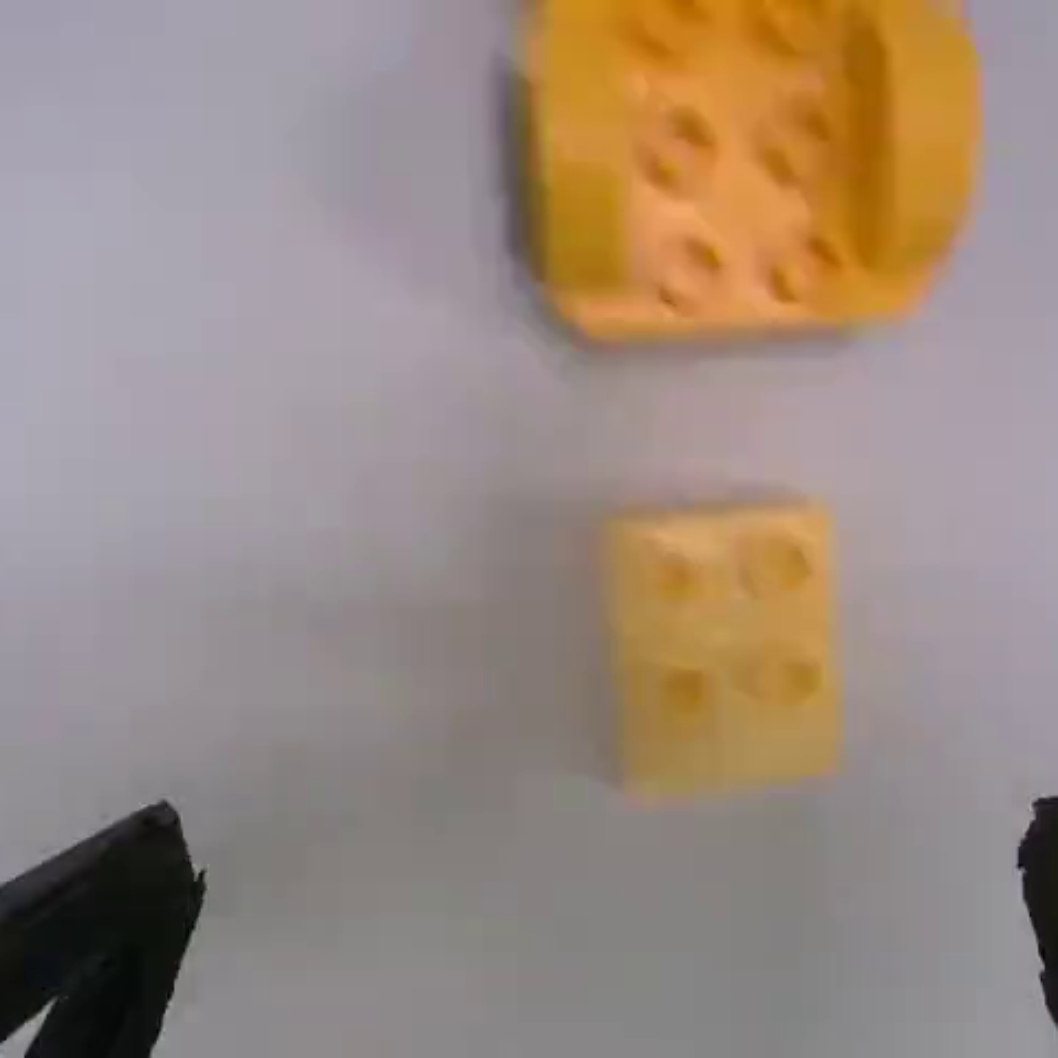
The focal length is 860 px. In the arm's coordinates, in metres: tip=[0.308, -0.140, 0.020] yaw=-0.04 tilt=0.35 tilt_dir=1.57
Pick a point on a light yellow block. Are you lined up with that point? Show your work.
Light yellow block: pixel (717, 594)
Spot straight below the gripper: (614, 733)
Error right in the image ≈ 0.015 m
Error up in the image ≈ 0.023 m
Image right, in the arm's axes = (cos(yaw), sin(yaw)) = (cos(-0.04), sin(-0.04)) = (0.999, -0.040)
Image up, in the arm's axes = (-sin(yaw), cos(yaw)) = (0.040, 0.999)
Move = error right × image right + error up × image up = 0.015 × (0.999, -0.040) + 0.023 × (0.040, 0.999) = (0.016, 0.022) m
New position = tip + move = (0.308, -0.140) + (0.016, 0.022) = (0.324, -0.118) m
Distance to move = √(0.016² + 0.022²) = 0.027 m
Lined up (within 0.02 m)? 0.027 ≥ 0.02, so no
